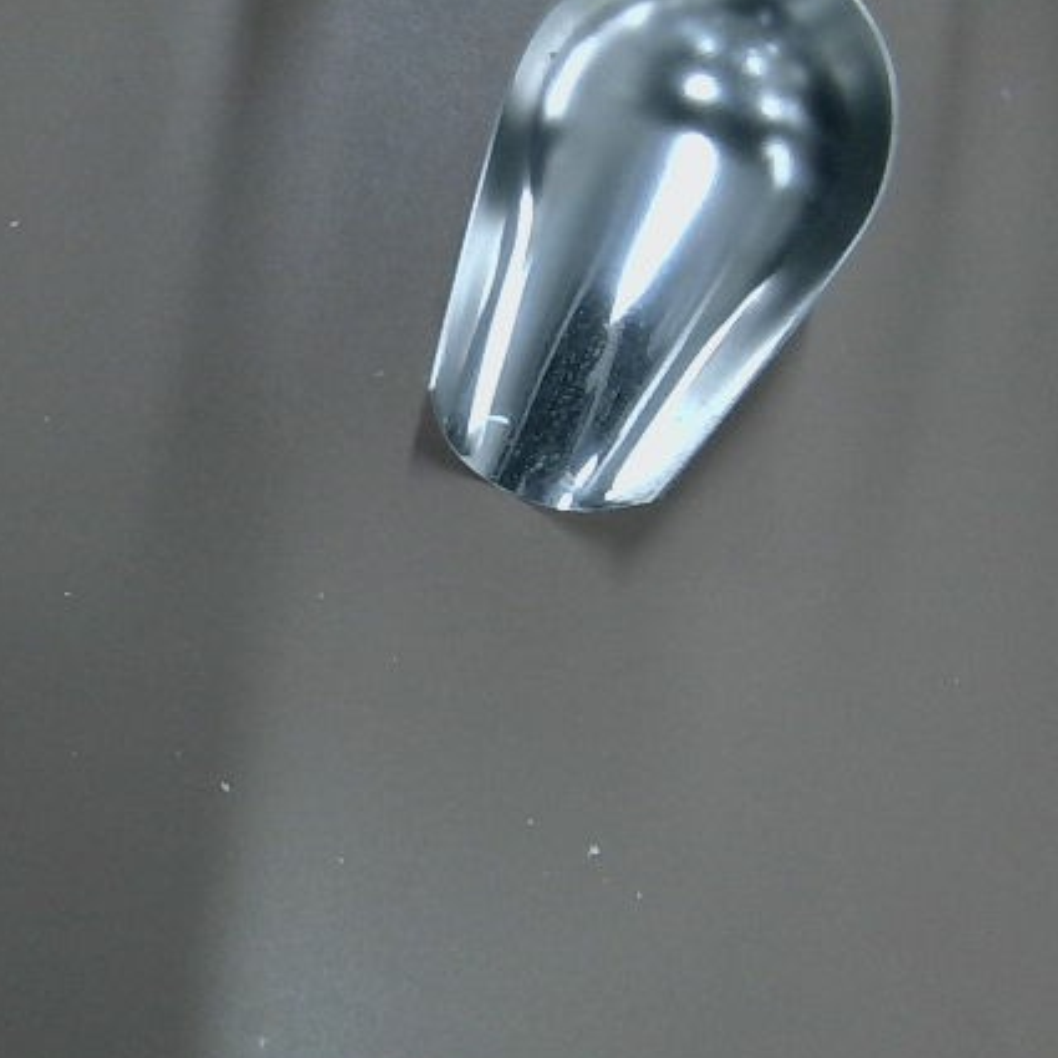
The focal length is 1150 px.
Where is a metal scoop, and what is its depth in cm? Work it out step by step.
Pixel: (658, 235)
Endpoints: (487, 160), (836, 269)
Span in pixels = √((836 − 487)² + (269 − 160)²) = 366 px
Physical span ≈ 9.3 cm
Depth = focal length × physical span / span in pixels = 1150 × 9.3 / 366 = 29.2 cm
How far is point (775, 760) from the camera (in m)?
0.322
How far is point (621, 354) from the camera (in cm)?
30.2
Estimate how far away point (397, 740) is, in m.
0.319
